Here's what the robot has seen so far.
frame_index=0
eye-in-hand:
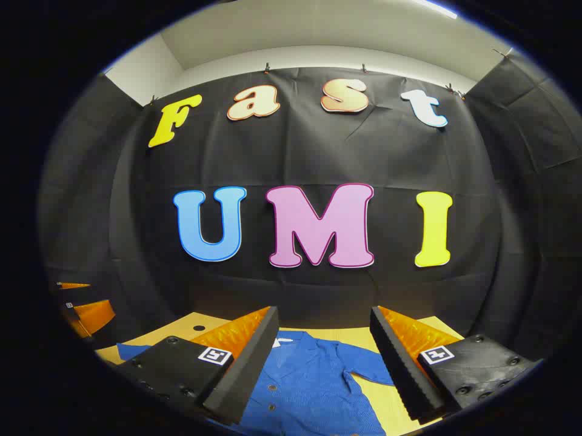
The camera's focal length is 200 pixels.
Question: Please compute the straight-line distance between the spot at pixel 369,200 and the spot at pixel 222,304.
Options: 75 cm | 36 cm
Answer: 75 cm

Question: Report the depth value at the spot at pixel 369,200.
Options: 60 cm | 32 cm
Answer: 60 cm

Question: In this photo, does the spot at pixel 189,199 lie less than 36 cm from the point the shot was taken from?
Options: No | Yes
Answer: No

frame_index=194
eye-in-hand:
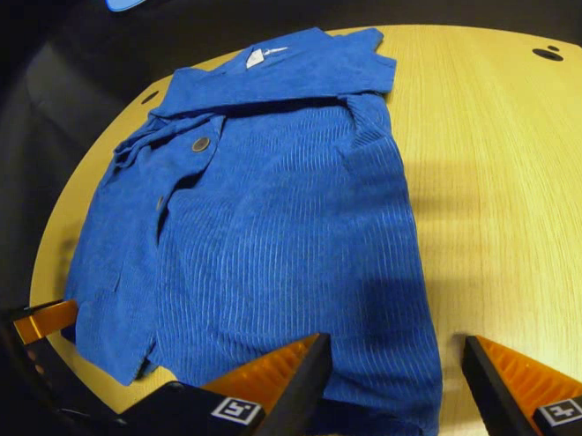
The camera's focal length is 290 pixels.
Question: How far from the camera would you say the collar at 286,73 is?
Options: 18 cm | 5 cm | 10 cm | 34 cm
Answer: 34 cm

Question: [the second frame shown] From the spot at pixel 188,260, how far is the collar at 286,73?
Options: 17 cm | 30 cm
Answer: 30 cm

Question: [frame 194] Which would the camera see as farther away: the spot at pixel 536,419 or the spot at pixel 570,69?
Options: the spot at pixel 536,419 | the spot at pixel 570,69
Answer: the spot at pixel 570,69

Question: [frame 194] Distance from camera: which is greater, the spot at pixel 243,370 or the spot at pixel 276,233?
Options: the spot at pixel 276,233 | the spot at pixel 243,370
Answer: the spot at pixel 276,233

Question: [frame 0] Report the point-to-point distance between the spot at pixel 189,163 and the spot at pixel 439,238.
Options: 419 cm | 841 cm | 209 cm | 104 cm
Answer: 104 cm

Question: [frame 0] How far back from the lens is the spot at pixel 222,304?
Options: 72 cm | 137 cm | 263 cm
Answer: 72 cm

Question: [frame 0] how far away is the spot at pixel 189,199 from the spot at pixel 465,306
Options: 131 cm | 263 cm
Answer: 131 cm

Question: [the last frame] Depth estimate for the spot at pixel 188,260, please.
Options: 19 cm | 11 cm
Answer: 19 cm

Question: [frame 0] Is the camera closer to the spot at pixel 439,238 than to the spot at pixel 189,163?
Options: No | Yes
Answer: Yes

